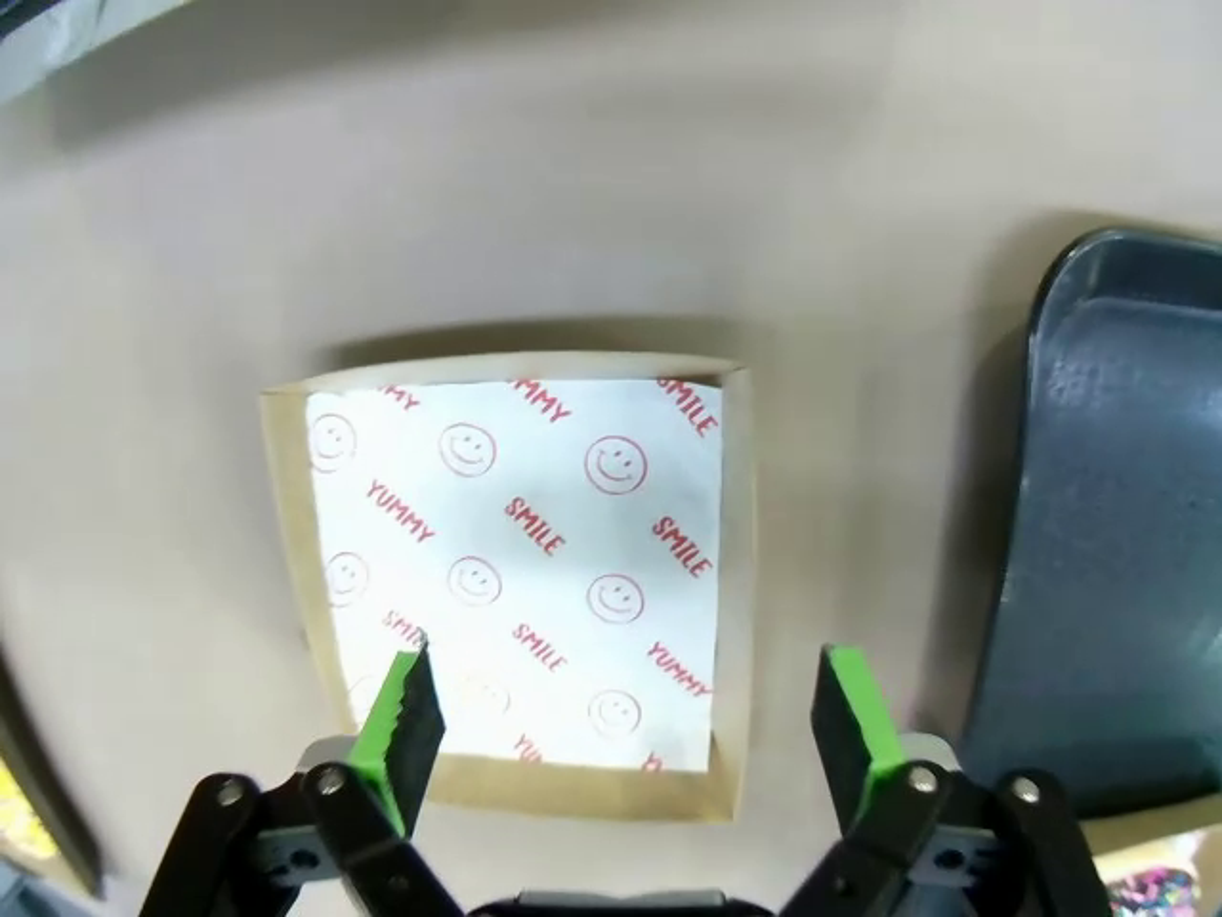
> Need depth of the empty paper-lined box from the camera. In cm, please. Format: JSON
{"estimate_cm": 21.0}
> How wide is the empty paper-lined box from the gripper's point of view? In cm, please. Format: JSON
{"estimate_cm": 13.8}
